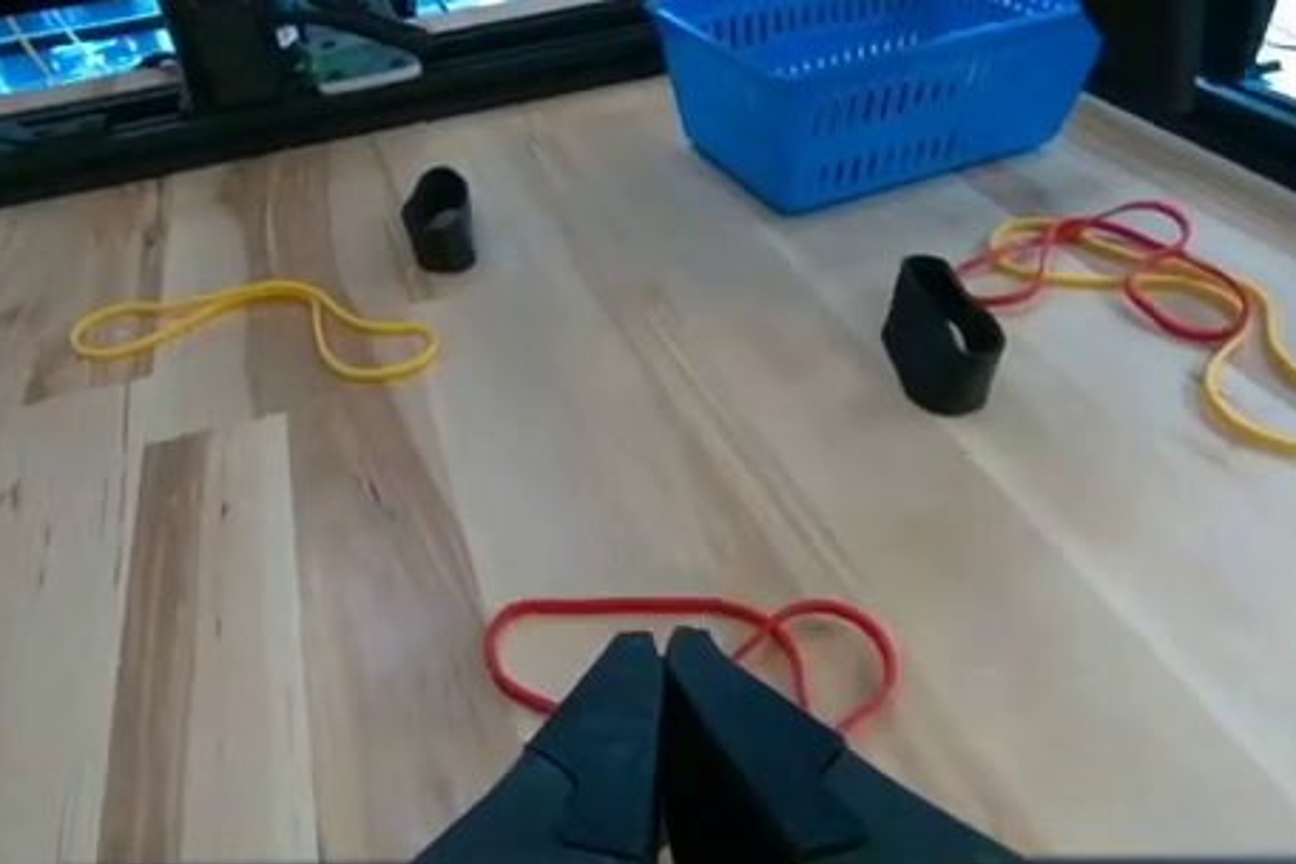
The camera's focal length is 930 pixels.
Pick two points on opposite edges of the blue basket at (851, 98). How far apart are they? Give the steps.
Physical size ≈ 15.2 cm
Edges: (677, 106), (1070, 106)
Apparent size = 1070 − 677 = 393 px
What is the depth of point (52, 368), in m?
0.322
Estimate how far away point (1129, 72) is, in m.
0.259
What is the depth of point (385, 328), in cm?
31.6
